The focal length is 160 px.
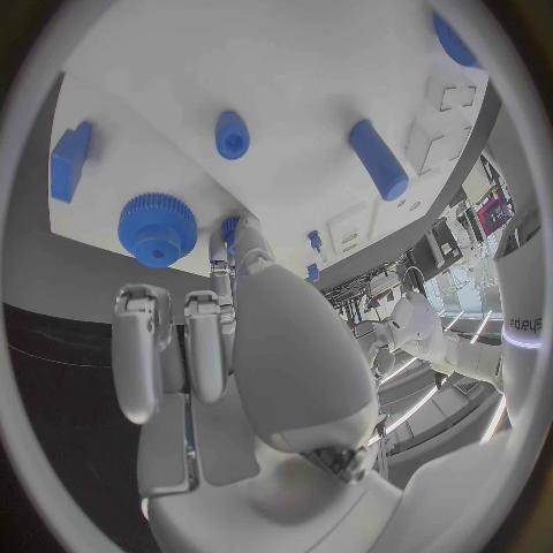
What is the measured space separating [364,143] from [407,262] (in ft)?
2.486

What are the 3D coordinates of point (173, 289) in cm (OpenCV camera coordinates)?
(-14.7, 1.6, 20.6)

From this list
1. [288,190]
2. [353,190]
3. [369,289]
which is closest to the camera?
[288,190]

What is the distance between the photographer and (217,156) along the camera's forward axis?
65mm

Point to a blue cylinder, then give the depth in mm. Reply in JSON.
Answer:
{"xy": [378, 159], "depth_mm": 58}

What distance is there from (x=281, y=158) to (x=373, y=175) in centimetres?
5.0

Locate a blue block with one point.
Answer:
[69, 159]

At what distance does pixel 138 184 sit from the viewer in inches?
2.68

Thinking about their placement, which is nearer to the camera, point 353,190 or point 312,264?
point 353,190

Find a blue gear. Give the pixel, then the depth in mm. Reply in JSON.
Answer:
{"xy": [152, 228], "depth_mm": 84}

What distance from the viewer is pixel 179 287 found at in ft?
0.676

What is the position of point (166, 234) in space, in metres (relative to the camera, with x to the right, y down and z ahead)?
(-0.072, -0.023, 0.091)

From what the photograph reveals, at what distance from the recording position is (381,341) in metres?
0.270

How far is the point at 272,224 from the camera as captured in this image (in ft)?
0.472

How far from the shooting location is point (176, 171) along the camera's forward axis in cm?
7.4

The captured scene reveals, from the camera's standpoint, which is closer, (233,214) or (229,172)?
(229,172)

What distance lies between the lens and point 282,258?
221 millimetres

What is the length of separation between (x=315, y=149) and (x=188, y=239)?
0.102 meters

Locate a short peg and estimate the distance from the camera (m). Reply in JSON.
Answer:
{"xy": [230, 135], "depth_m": 0.047}

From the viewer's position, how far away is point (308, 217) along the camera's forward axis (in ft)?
0.505
